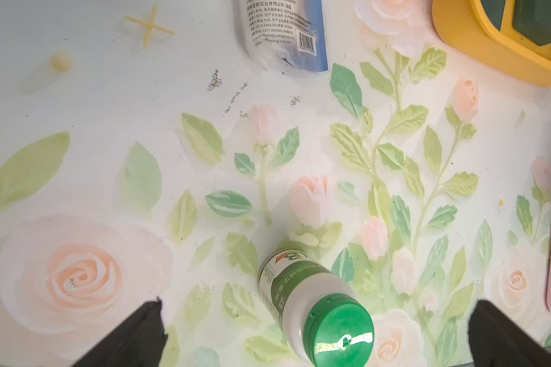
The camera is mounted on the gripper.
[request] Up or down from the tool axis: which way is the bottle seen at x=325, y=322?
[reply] Down.
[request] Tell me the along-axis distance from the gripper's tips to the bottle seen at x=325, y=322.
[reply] 51mm.
